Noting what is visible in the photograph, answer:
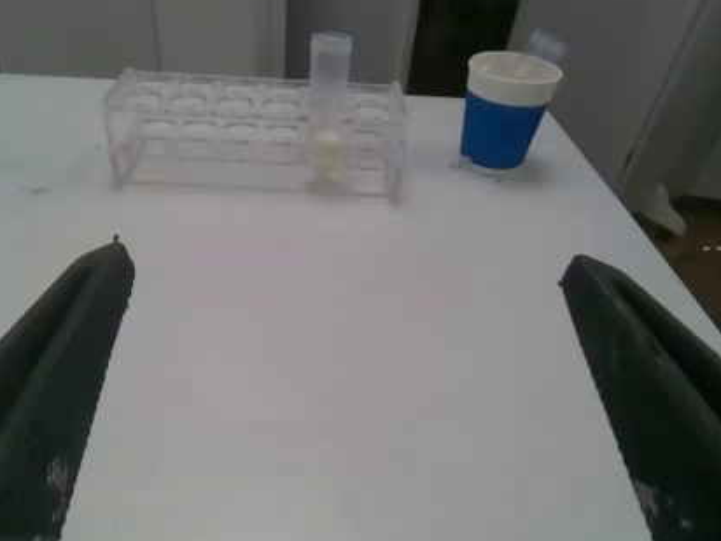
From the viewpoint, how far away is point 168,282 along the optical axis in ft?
1.212

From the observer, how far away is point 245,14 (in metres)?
1.133

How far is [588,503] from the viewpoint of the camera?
0.914 feet

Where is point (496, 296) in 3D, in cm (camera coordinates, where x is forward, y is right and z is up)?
(39.5, 9.0, -1.8)

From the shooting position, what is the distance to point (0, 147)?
48.9 centimetres

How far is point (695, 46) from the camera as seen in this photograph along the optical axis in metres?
1.462

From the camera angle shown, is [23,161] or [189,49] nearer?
[23,161]

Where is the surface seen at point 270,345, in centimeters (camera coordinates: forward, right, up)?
(33.5, -5.4, -4.5)

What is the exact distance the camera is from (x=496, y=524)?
264 mm

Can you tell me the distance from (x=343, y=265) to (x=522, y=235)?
0.150m

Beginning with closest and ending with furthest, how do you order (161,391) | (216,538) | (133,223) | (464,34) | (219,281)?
(216,538) < (161,391) < (219,281) < (133,223) < (464,34)

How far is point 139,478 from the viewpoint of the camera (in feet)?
0.843

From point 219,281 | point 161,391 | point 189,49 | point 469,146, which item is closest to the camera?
point 161,391

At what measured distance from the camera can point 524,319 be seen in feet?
1.241

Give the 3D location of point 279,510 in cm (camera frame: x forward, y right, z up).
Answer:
(25.4, -3.8, -11.0)

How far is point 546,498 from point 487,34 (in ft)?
8.185

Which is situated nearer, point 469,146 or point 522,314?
point 522,314

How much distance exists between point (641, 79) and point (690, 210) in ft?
1.970

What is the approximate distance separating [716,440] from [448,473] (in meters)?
0.215

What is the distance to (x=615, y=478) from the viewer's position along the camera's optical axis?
29.1 centimetres

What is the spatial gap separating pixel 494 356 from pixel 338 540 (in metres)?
0.151

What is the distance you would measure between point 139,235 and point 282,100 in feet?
0.594
